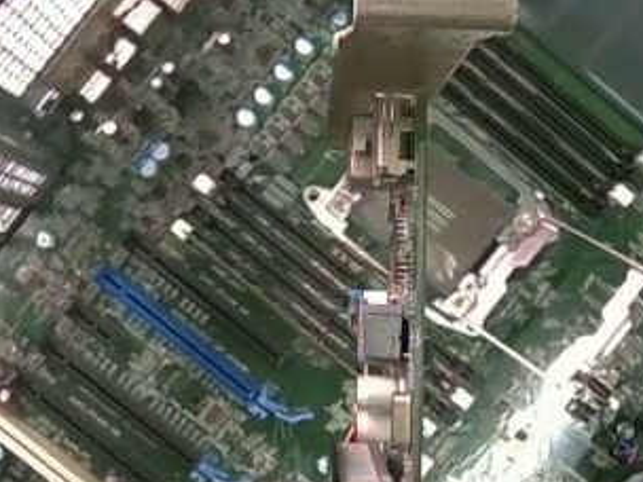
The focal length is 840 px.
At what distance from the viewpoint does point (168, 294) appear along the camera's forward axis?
1.248ft

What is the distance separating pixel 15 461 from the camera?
371mm

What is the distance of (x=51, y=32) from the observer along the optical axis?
0.34 meters

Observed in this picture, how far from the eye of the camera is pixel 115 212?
1.259 ft

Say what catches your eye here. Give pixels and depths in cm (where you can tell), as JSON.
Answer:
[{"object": "gpu", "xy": [381, 385]}, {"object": "motherboard", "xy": [295, 299], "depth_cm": 37.8}]

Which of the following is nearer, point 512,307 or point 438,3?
point 438,3

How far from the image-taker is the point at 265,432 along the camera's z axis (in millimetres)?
376

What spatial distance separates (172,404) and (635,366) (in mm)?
214

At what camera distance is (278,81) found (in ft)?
1.26

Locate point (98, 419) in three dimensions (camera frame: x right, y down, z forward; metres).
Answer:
(-0.103, 0.082, 0.378)

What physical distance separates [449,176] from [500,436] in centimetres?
12.2

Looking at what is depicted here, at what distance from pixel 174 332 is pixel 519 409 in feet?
0.53

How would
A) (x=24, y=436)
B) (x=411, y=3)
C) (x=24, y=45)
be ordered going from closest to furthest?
(x=411, y=3)
(x=24, y=45)
(x=24, y=436)

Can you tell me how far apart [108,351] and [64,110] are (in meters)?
0.11

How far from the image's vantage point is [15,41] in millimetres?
318

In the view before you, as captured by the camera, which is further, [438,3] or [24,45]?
[24,45]

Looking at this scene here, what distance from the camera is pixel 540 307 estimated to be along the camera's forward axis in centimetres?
38.1

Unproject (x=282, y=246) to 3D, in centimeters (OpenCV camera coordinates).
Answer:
(-1.8, 0.3, 38.2)
